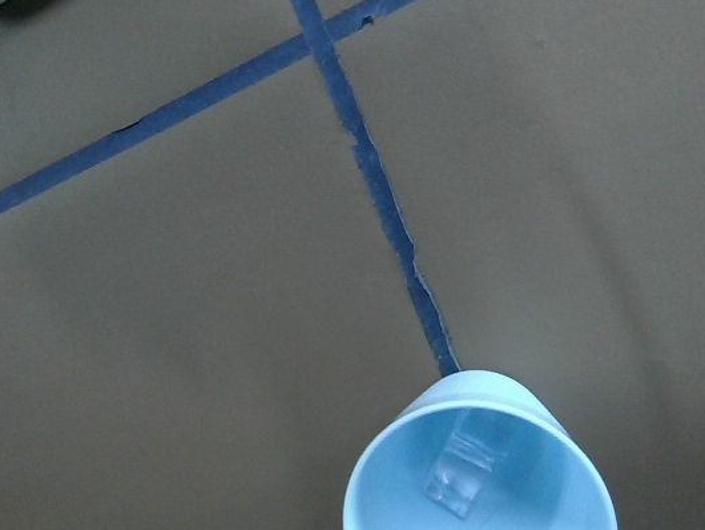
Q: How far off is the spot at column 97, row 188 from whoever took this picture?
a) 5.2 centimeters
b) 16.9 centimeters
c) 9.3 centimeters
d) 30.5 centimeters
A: d
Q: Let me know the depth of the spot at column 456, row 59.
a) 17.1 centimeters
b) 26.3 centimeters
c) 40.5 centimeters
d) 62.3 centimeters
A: b
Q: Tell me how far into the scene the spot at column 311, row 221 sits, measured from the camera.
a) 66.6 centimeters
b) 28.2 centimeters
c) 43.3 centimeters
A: b
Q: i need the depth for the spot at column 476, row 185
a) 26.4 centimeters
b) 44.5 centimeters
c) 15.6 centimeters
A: a
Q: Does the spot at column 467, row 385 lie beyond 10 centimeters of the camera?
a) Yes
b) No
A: a
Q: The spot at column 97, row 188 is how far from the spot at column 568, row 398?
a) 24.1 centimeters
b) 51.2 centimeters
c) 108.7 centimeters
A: a
